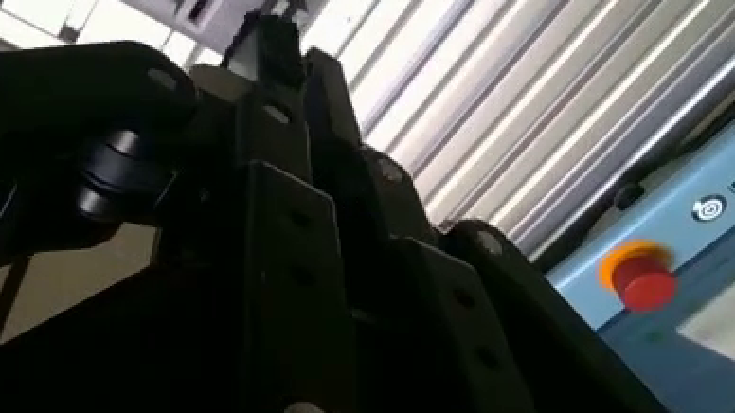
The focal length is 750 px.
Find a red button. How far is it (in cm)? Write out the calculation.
Position in the image: (646, 285)
Opposite edges: (627, 257), (660, 308)
Size in pixels = √((660 − 627)² + (308 − 257)²) = 61 px
Actual size ≈ 3.0 cm
Distance from the camera = focal length × actual size / size in pixels = 750 × 3.0 / 61 = 36.9 cm
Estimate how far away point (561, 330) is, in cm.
10.0
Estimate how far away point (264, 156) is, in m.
0.103
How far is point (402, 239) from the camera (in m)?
0.102
